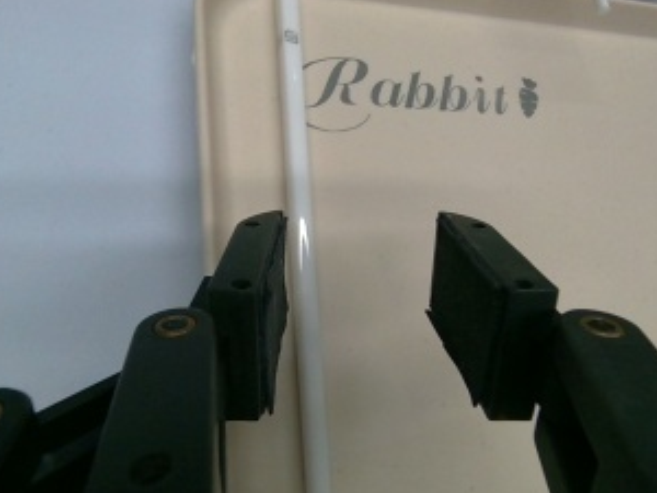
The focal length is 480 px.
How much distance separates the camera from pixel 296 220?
135mm

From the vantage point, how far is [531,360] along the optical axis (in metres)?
0.079

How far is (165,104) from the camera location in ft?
0.481

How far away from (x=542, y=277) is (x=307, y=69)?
109 mm

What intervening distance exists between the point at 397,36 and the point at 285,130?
0.063 m

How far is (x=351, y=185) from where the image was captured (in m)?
0.144

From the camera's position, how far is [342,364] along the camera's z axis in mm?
125

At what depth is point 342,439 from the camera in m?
0.117

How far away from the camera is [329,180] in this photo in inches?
5.59

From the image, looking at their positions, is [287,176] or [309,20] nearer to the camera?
[287,176]

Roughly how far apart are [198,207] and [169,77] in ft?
0.151

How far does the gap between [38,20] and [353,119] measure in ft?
0.335

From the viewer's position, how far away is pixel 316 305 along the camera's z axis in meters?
0.130

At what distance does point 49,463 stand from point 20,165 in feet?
0.313

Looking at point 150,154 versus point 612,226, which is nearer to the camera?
point 150,154

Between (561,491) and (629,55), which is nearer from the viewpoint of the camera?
(561,491)

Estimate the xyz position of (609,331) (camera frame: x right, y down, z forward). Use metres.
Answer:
(0.043, 0.013, 0.073)

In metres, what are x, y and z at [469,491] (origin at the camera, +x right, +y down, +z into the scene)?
(0.037, 0.064, 0.122)

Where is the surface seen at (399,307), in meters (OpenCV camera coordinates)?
(0.020, 0.017, 0.134)

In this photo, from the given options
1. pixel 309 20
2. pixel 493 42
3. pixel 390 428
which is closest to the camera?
pixel 390 428

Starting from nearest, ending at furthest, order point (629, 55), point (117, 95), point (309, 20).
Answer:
point (117, 95), point (309, 20), point (629, 55)

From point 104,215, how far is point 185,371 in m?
0.081

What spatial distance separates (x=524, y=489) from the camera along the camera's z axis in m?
0.125
